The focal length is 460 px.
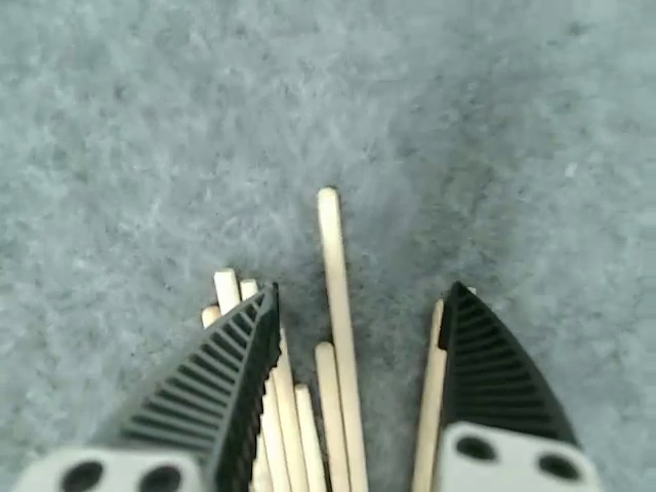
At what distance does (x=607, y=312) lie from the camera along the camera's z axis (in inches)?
6.55

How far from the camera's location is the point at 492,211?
151 mm

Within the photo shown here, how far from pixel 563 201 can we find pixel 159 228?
0.129 m

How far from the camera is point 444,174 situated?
0.479 ft

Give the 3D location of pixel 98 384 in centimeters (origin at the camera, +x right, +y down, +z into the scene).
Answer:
(-6.3, 4.1, 13.4)

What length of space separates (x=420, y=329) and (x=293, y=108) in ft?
0.265

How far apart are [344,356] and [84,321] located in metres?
0.076

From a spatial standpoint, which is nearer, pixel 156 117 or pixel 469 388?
pixel 469 388

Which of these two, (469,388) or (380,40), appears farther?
(380,40)

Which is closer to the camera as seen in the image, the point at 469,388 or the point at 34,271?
the point at 469,388

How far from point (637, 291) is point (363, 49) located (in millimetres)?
129

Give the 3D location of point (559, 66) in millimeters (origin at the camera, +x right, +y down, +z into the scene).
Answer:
(77, -56, 149)

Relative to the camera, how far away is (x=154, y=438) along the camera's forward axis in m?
0.079

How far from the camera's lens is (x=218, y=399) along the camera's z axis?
89mm

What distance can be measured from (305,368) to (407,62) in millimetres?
98

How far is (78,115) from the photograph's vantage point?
123mm

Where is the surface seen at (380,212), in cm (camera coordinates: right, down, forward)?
(1.9, -0.9, 14.4)

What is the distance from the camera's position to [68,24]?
12.0cm

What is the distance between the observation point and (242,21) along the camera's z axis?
0.128 m

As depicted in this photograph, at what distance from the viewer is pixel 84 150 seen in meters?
0.125

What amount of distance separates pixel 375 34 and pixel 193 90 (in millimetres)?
55
